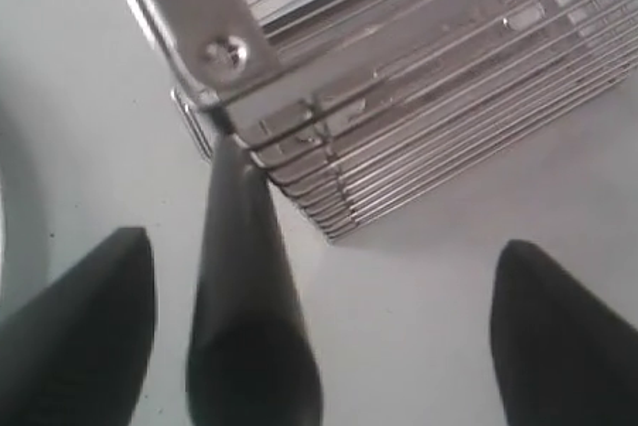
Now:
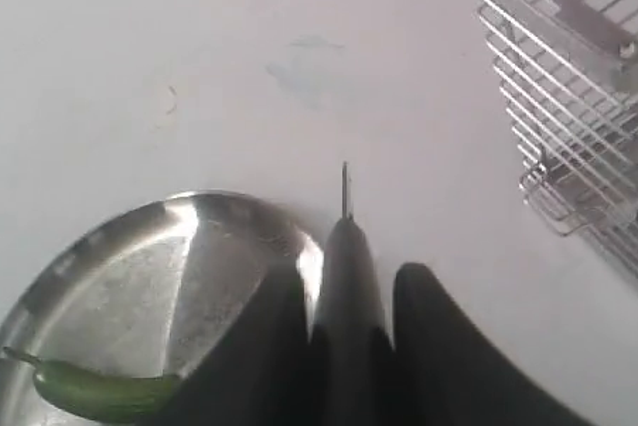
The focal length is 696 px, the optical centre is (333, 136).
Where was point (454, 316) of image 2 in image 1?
on the gripper
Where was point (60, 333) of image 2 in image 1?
out of view
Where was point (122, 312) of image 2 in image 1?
out of view
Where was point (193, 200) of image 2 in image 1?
out of view
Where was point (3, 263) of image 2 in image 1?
out of view
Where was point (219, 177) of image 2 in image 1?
out of view
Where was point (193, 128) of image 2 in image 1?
out of view
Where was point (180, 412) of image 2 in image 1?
on the gripper
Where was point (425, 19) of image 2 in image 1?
out of view
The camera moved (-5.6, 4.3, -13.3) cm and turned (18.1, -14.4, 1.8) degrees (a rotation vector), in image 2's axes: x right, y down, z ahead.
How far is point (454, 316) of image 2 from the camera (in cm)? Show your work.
Same point in image 1: it moves with the camera, so can't triangulate
Depth by eye: about 9.6 cm
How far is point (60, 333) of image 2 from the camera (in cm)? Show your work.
Same point in image 1: out of view, so can't triangulate
Depth by eye: about 48.8 cm
